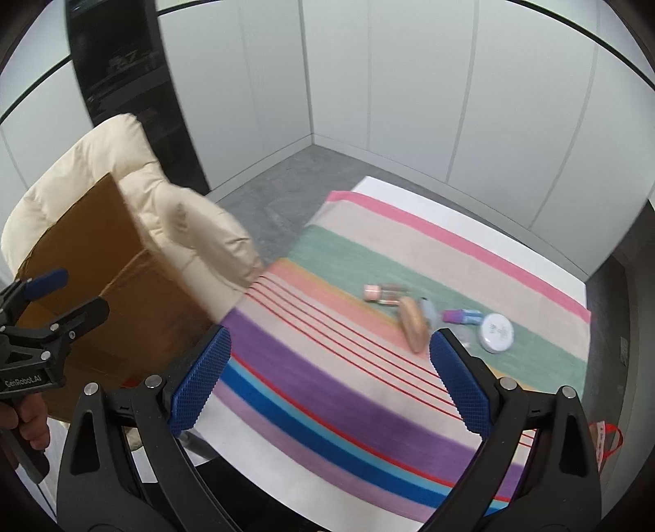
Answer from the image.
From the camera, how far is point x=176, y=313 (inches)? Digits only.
10.3
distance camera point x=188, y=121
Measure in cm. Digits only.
86.1
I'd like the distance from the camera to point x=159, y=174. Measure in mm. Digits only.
467
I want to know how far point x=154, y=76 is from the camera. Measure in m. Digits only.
0.610
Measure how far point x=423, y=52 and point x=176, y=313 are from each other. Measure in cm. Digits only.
114.9
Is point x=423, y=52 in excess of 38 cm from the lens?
yes
